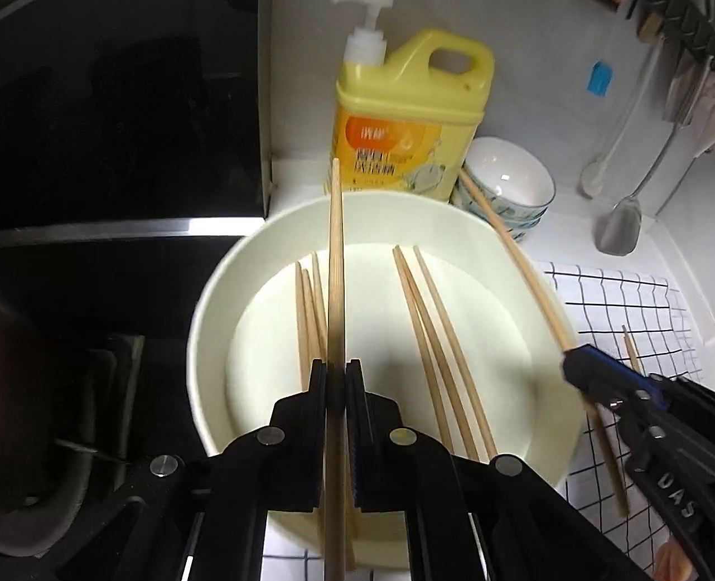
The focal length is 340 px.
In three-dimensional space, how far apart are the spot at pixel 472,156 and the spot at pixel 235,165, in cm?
About 25.0 cm.
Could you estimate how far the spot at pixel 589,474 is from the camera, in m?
About 0.244 m.
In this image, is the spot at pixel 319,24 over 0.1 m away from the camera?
Yes.
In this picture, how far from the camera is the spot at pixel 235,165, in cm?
About 29.6 cm.
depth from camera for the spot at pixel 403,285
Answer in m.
About 0.308 m.
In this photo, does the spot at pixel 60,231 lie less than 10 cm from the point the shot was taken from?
No.
